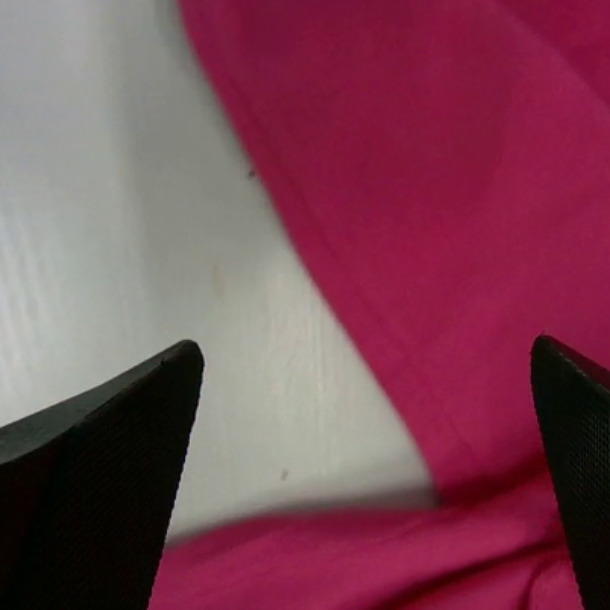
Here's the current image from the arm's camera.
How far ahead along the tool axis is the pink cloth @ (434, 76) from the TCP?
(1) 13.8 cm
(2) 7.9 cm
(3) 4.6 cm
(1) 13.8 cm
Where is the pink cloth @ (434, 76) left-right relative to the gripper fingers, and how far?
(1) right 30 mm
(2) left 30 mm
(1) right 30 mm
